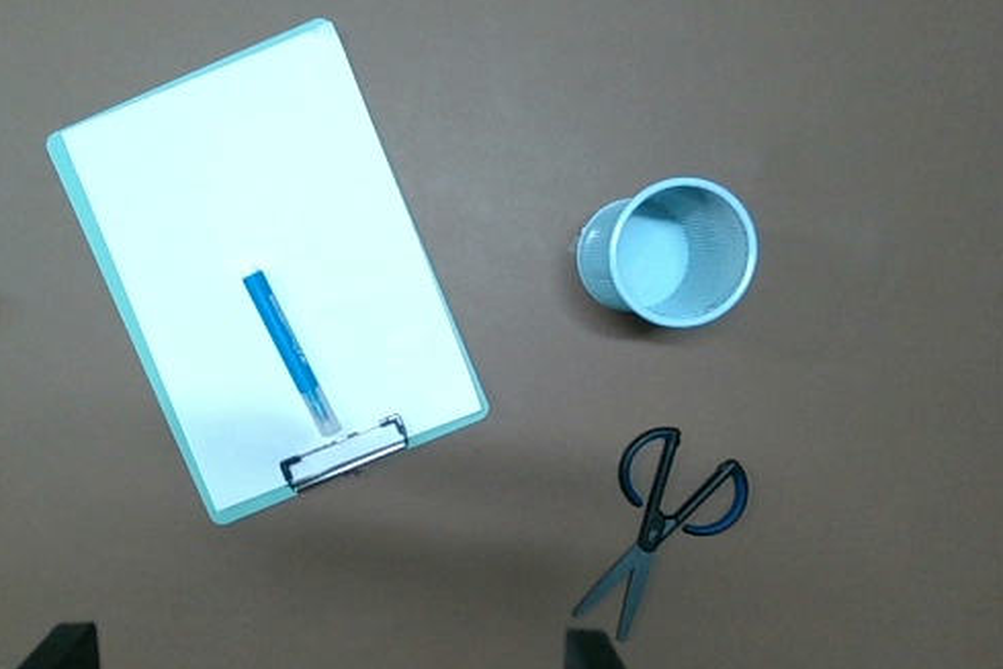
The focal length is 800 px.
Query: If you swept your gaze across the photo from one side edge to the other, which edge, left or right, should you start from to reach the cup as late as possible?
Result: left
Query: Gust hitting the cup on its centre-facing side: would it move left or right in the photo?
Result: right
